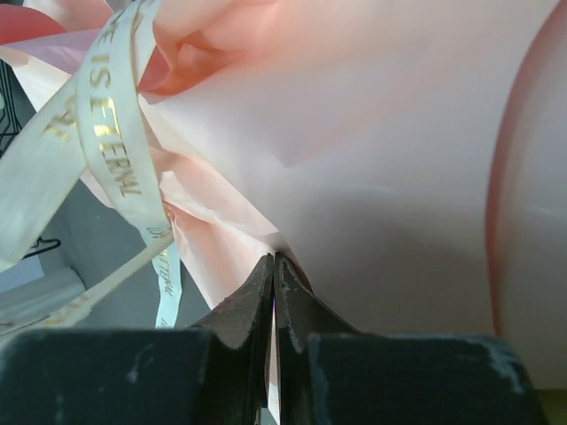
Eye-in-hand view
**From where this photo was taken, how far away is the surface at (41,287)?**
48.1 cm

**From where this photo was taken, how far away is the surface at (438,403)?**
3.0 cm

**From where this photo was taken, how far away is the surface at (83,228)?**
43.4 cm

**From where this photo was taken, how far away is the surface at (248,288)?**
10.3 cm

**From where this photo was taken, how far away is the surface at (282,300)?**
9.5 cm

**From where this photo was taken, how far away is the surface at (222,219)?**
15.7 cm

